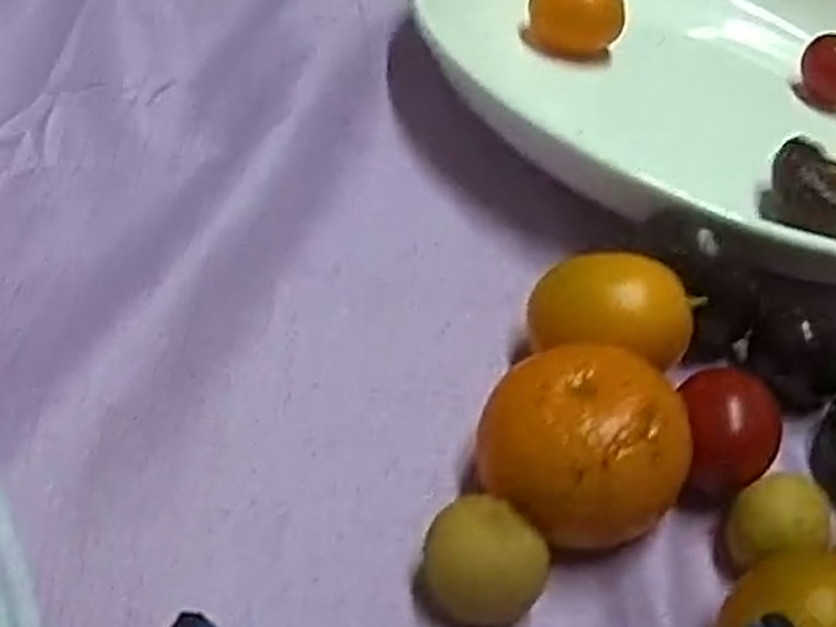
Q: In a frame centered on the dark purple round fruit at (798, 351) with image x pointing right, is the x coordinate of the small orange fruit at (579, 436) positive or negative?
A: Negative
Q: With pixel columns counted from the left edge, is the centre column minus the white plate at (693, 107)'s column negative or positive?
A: Negative
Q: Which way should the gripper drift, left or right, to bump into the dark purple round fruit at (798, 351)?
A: Right
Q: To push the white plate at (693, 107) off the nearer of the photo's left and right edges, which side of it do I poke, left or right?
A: Left
